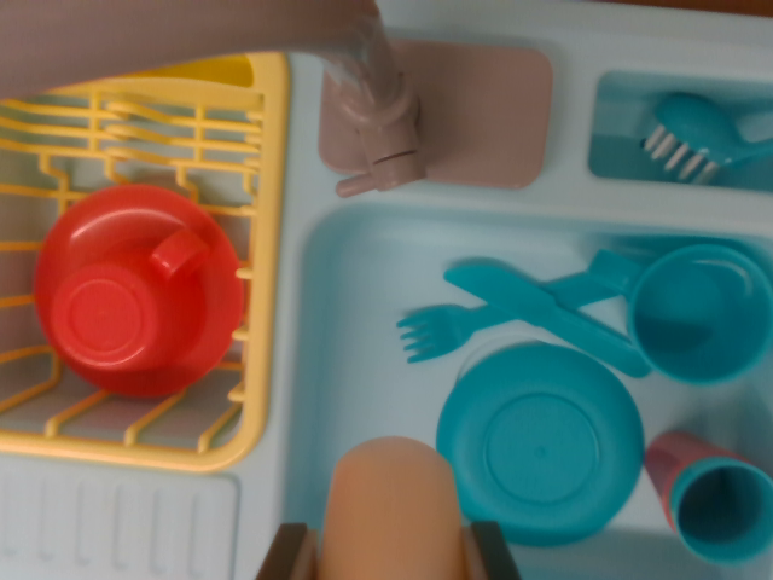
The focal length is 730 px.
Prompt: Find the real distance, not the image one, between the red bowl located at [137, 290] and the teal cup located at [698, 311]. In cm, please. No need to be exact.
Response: 25 centimeters

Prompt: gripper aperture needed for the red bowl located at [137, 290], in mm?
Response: 98 millimeters

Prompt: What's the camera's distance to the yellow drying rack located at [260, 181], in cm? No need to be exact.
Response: 29 centimeters

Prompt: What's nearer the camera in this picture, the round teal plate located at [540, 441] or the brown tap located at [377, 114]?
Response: the brown tap

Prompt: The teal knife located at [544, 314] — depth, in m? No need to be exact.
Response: 0.35 meters

